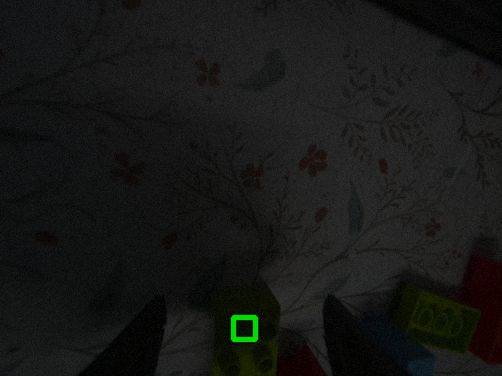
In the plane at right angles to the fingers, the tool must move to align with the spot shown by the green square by 0.0 inches to the right and 0.3 inches down.
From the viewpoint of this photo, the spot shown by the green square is 3.8 inches away.
